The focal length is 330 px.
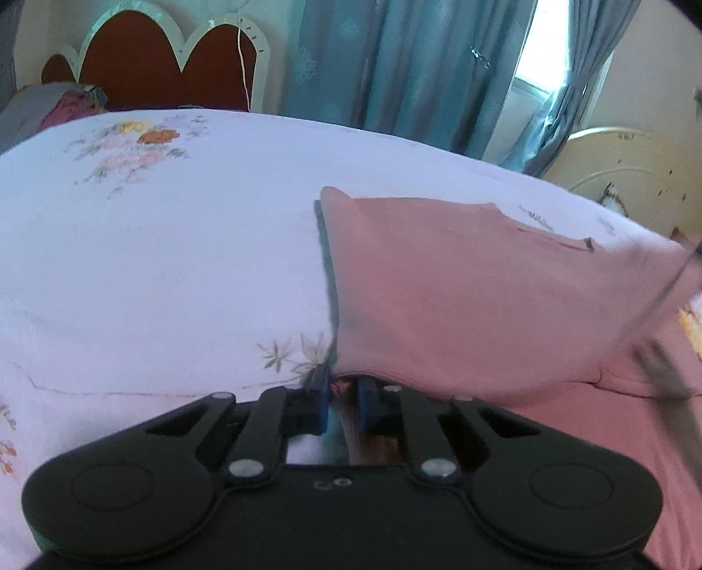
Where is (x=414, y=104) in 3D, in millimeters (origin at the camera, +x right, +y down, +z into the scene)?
(278, -764, 1100)

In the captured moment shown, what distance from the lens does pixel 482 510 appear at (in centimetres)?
4.9

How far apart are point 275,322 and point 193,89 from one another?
1407 mm

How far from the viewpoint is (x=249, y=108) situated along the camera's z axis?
1.171 meters

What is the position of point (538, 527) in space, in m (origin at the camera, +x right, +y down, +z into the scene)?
(0.036, 0.042, 0.042)

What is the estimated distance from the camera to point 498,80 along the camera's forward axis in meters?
0.949

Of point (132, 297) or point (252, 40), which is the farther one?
point (252, 40)

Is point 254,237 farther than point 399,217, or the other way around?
point 399,217

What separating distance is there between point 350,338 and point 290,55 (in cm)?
132.7

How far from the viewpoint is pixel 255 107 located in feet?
3.844

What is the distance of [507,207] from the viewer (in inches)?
14.97

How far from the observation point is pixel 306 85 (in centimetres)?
107.0

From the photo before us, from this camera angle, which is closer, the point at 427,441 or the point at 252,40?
the point at 427,441

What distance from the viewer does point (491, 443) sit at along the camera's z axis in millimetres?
68

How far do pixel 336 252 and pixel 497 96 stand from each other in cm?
124.8

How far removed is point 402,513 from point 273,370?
0.378 feet

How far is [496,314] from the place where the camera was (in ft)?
0.653
